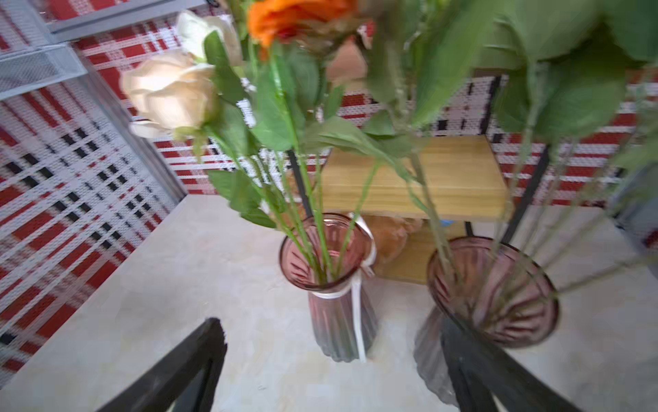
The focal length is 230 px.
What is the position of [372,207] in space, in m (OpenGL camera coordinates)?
(0.061, -0.007, -0.344)

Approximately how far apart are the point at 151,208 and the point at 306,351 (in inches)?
27.31

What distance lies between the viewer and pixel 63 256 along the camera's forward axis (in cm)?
55.7

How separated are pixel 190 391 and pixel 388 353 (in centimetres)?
35.3

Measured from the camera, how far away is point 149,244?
0.654 meters

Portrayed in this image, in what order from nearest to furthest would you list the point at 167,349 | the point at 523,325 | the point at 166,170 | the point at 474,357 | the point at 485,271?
the point at 474,357 → the point at 523,325 → the point at 485,271 → the point at 167,349 → the point at 166,170

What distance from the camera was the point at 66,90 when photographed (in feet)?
1.810

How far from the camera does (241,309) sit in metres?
0.459

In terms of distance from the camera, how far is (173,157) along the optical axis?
29.11 inches

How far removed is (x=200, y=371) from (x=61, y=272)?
2.531 ft

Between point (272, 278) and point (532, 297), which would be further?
point (272, 278)

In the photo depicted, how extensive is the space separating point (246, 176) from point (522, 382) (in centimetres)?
23.9

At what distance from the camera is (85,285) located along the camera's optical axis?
59.7 cm

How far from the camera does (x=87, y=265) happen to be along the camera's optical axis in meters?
0.600

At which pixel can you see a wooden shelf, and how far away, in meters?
[463, 179], 0.351 meters

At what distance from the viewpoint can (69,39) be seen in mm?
507

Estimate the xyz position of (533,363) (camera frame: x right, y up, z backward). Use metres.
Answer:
(0.284, -0.210, -0.322)

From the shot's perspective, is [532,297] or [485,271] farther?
[485,271]
